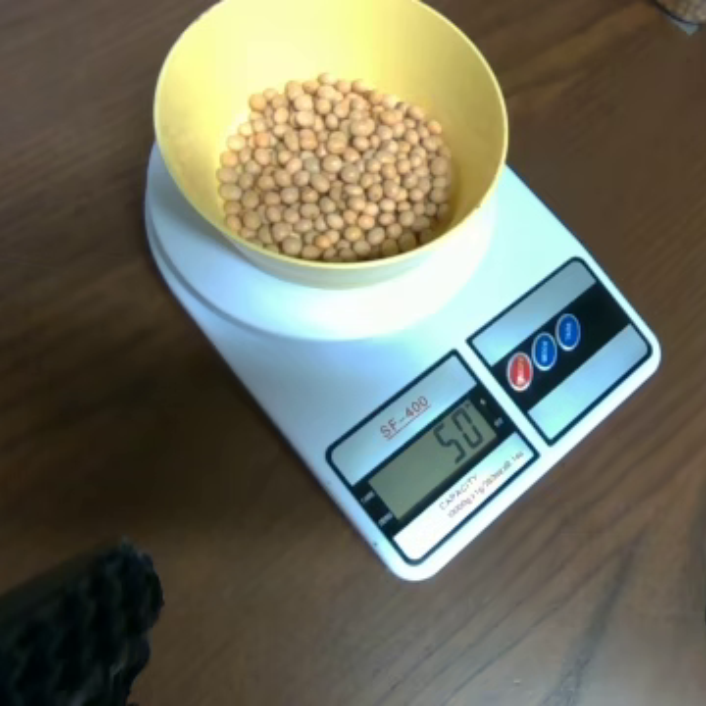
real length of the display at (459,438) = 52 millimeters
gripper opening for the display at (459,438) = 19 millimeters
Euclidean the pale yellow bowl at (259,42)–the white scale at (432,379) = 147 millimeters
